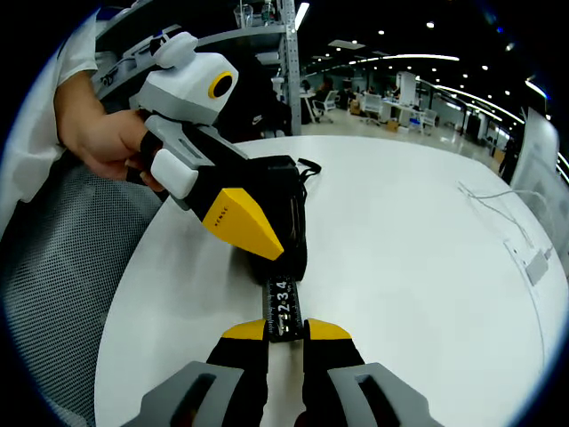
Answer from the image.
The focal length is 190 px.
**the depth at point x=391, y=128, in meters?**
3.121 m

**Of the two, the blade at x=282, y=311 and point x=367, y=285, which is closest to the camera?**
the blade at x=282, y=311

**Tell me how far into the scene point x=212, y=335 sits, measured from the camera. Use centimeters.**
12.6 cm

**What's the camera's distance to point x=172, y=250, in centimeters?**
19.7 cm

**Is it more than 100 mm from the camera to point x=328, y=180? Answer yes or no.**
yes

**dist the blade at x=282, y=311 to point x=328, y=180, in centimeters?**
22.9 cm

